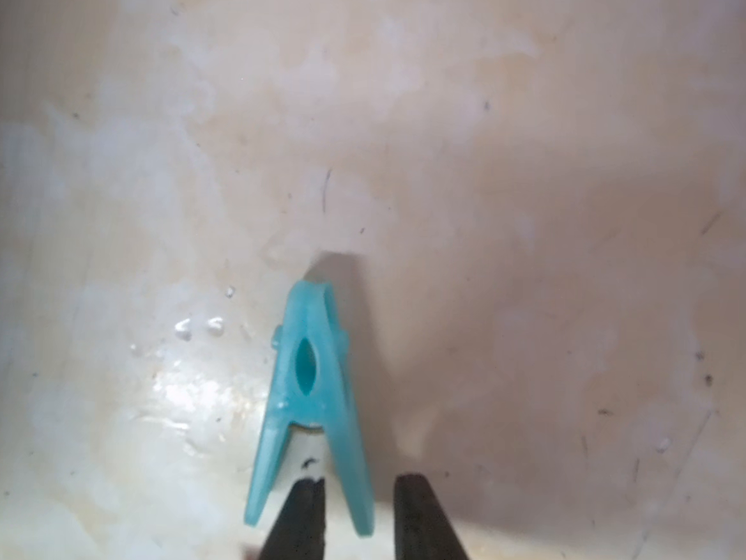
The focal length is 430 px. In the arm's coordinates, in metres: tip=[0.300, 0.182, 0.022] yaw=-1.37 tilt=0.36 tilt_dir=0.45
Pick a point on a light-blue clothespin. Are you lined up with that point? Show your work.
Light-blue clothespin: at (313, 396)
Going straight down, the gripper lands at: (374, 500)
Error right in the picture ≈ -0.013 m
Error up in the picture ≈ 0.025 m
Picture right, in the arm's axes = (cos(yaw), sin(yaw)) = (cos(-1.37), sin(-1.37)) = (0.199, -0.980)
Picture up, in the arm's axes = (-sin(yaw), cos(yaw)) = (0.980, 0.199)
Move = error right × picture right + error up × picture up = -0.013 × (0.199, -0.980) + 0.025 × (0.980, 0.199) = (0.022, 0.018) m
Target = tip + move = (0.300, 0.182) + (0.022, 0.018) = (0.322, 0.200) m
Distance to move = √(0.022² + 0.018²) = 0.028 m
Lined up (within 0.02 m)? 0.028 ≥ 0.02, so no
